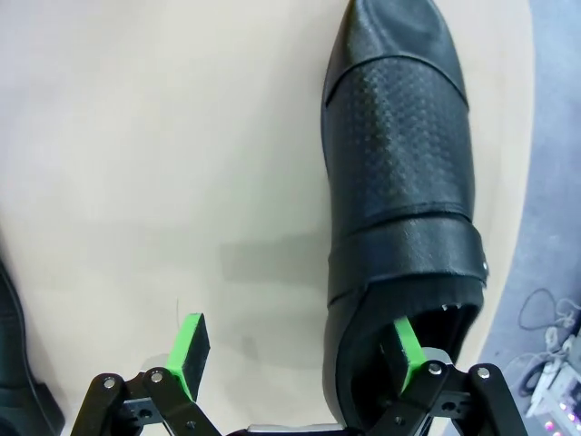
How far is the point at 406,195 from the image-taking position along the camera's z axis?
0.126 meters

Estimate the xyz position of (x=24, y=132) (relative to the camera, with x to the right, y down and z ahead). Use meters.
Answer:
(-0.198, -0.069, 0.180)

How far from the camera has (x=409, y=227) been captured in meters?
0.121

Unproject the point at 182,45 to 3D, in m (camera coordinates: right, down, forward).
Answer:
(-0.065, -0.108, 0.171)

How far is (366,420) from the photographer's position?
0.145 meters

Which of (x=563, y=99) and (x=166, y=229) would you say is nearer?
(x=166, y=229)

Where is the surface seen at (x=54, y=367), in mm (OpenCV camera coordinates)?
(-230, 139, 243)

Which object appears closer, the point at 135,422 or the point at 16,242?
the point at 135,422

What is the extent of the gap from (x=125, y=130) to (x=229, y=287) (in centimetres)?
12.3

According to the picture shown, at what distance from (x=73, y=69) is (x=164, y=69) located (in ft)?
0.234

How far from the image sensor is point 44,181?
0.192m

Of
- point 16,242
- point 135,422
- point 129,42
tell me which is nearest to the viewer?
point 135,422

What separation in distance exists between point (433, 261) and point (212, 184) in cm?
13.5

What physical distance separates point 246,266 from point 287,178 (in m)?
0.063

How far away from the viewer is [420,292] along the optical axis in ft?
0.368

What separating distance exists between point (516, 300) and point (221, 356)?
59.20 inches

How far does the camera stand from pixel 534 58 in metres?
0.170

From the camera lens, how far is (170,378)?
9.0 cm

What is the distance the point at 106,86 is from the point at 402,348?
0.709 feet

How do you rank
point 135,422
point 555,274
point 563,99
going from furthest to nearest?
1. point 555,274
2. point 563,99
3. point 135,422

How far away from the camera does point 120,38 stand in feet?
0.548

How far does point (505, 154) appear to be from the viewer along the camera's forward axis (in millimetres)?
192

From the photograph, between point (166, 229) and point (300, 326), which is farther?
point (300, 326)
